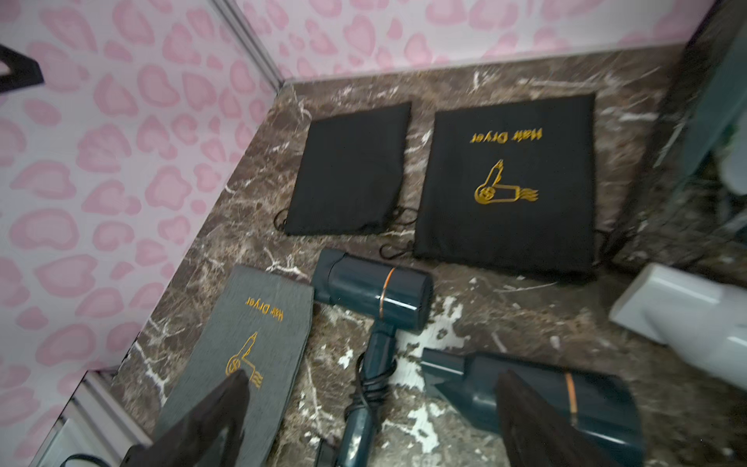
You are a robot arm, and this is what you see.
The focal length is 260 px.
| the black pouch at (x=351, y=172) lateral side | left |
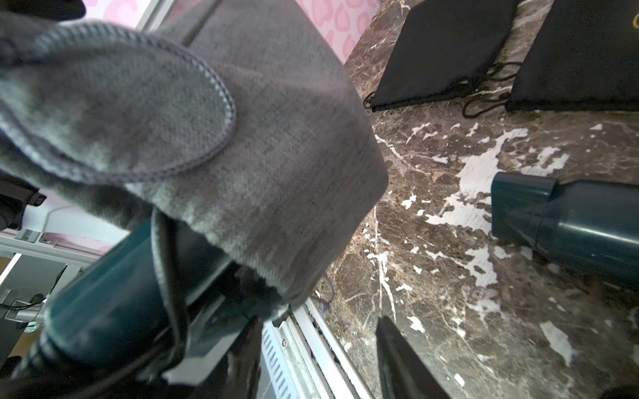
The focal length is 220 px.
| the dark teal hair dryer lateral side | right |
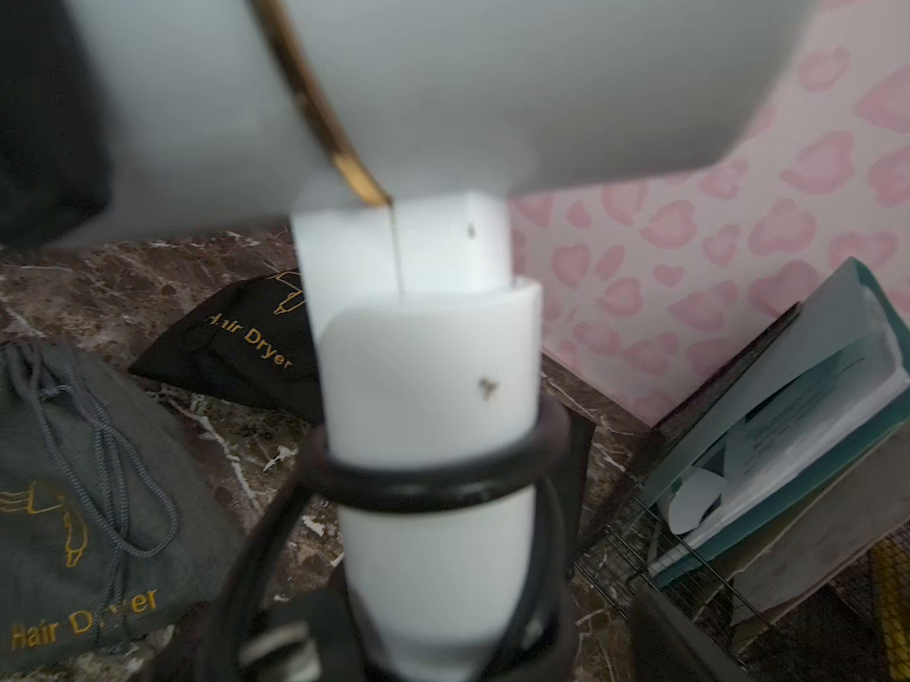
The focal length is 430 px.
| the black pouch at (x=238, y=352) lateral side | left |
